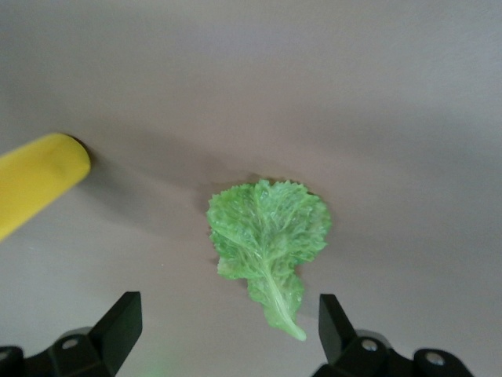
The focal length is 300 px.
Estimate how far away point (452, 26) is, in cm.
20.0
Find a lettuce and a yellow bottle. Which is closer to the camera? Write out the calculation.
Lettuce: pixel (269, 228), depth ≈ 27.0 cm
Yellow bottle: pixel (39, 170), depth ≈ 22.5 cm
Depths: 22.5 < 27.0
Closer: yellow bottle
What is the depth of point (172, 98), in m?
0.244
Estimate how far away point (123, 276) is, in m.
0.350
